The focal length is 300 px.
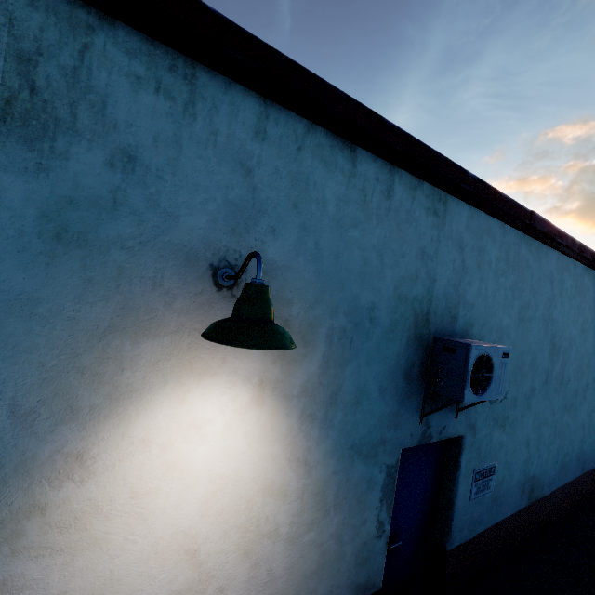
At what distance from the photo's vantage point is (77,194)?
147 centimetres

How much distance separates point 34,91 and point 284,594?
11.8 ft

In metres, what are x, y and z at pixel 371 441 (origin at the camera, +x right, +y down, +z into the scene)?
(0.68, 1.31, 2.72)

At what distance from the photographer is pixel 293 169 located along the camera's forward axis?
82.1 inches

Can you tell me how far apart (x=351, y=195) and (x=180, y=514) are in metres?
2.52

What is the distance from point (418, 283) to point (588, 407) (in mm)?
6030

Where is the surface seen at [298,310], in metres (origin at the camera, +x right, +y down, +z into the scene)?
(0.01, 0.09, 2.20)

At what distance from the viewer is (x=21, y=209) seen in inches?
54.1

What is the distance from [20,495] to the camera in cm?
145

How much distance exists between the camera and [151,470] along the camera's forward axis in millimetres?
1754

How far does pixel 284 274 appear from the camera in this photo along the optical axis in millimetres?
2113

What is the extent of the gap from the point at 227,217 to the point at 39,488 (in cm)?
173

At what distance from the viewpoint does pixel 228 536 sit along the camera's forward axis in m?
2.05

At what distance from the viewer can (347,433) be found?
8.38 feet

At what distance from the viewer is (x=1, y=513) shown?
1419 mm

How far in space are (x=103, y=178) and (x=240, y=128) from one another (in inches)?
33.5

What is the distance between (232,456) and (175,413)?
20.8 inches

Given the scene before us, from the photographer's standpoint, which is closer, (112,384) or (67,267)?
(67,267)

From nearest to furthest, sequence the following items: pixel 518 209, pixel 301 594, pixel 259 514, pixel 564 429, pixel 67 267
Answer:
pixel 67 267, pixel 259 514, pixel 301 594, pixel 518 209, pixel 564 429

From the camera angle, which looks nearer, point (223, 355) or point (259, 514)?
point (223, 355)

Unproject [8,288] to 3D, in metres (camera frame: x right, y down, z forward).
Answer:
(-1.33, -0.04, 1.37)

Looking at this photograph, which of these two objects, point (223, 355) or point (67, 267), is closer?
point (67, 267)

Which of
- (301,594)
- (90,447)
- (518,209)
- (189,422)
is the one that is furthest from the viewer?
(518,209)
